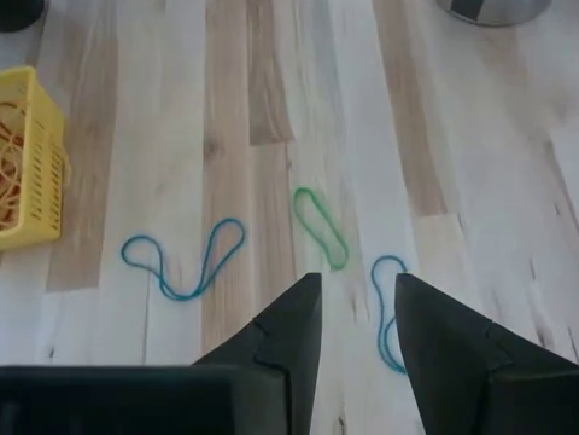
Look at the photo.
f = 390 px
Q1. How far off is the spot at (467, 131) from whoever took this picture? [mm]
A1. ~333 mm

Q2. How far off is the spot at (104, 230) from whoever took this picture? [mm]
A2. ~352 mm

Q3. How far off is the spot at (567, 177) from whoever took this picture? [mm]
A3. ~306 mm

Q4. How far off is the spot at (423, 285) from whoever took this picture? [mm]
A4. ~94 mm

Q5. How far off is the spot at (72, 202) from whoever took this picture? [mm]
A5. ~366 mm

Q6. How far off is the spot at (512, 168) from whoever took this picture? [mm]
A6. ~315 mm

